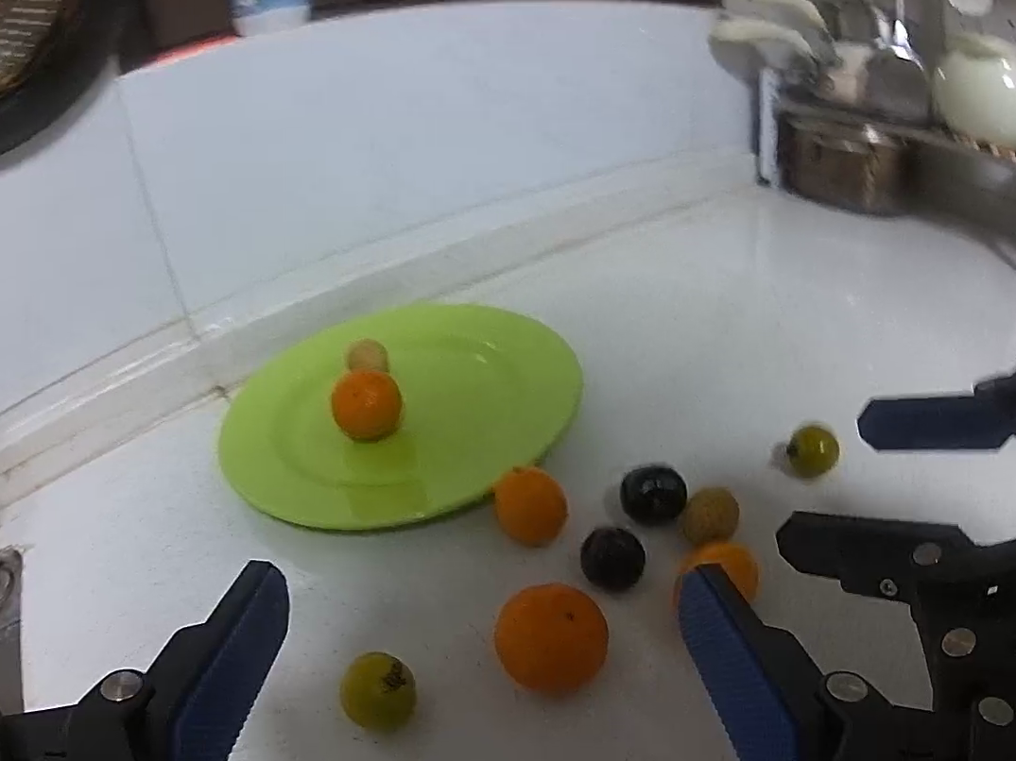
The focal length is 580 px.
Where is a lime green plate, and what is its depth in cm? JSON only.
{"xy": [491, 384], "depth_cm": 35.2}
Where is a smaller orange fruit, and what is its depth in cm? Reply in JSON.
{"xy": [366, 397], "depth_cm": 30.7}
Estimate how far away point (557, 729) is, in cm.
18.1
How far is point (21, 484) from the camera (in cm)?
32.6
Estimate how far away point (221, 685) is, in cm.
7.8
